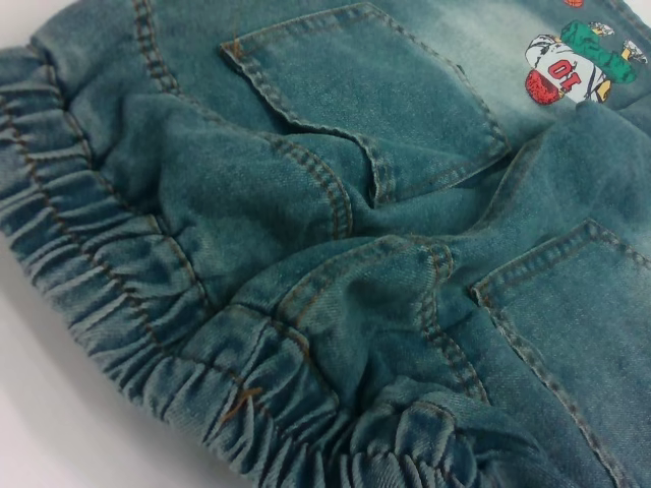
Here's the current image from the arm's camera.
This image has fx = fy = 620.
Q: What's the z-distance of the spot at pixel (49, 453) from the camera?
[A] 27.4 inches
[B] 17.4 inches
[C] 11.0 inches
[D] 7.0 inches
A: D
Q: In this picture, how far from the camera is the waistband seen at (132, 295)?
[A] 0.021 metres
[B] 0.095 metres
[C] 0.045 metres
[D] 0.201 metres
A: D
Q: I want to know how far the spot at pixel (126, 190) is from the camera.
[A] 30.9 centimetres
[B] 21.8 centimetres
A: B
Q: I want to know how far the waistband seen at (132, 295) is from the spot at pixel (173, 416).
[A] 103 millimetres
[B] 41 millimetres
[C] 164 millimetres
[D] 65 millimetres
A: B
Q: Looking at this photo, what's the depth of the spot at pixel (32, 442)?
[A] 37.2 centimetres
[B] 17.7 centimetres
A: B
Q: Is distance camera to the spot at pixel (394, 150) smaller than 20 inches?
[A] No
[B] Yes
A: B
